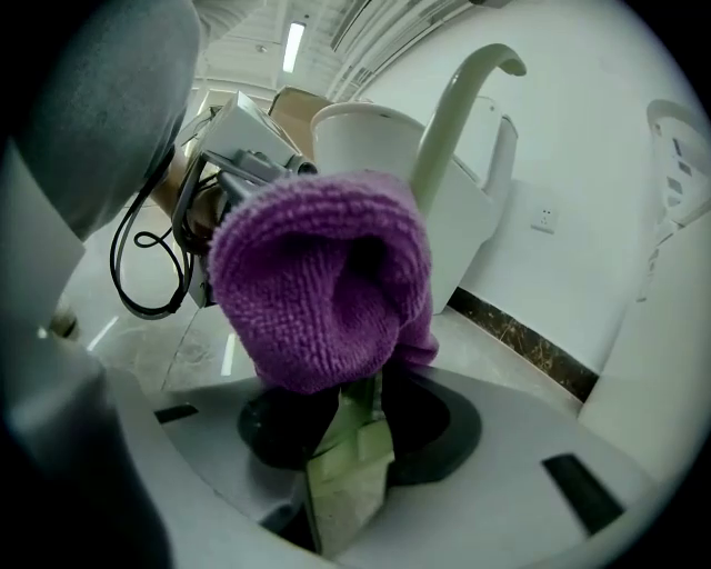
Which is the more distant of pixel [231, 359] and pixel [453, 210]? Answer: pixel [453, 210]
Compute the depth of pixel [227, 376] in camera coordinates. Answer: 15.3 cm
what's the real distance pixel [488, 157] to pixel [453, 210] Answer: 22.2 cm
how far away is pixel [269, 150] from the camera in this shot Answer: 8.7 cm
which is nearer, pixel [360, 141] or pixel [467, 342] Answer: pixel [360, 141]
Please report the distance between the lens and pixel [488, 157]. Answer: 32.9 cm
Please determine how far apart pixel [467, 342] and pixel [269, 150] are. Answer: 55.1 cm
